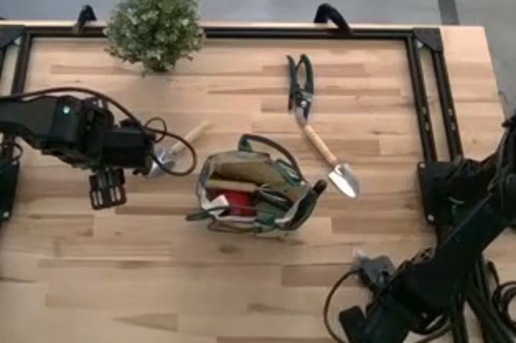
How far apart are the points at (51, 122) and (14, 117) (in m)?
0.048
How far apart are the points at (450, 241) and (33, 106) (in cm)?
57.2
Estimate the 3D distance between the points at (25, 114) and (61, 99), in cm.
4.9
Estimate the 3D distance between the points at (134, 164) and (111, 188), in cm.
12.4
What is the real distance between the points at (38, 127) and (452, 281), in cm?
57.7
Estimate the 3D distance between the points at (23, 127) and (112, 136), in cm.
12.0
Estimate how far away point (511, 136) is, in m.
0.668
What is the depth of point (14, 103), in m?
0.677
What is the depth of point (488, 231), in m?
0.662
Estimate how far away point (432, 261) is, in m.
0.703
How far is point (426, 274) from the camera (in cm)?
70.7
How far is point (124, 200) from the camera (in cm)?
83.6
